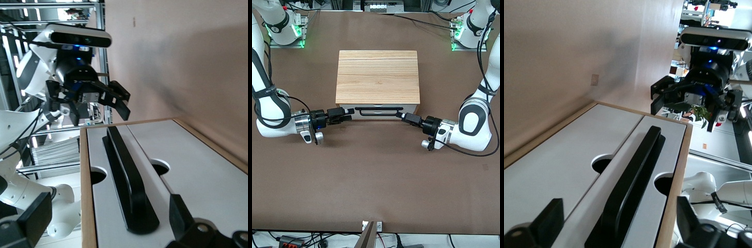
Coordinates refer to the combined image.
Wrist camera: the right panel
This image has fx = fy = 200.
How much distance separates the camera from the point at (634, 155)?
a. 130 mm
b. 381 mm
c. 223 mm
c

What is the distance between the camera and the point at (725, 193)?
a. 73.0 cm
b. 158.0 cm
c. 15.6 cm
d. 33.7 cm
a

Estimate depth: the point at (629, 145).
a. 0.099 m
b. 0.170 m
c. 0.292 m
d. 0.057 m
c

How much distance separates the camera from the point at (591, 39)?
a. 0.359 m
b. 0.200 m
a

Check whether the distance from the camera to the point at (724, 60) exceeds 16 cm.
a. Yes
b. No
a

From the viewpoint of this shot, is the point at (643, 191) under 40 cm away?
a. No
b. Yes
b

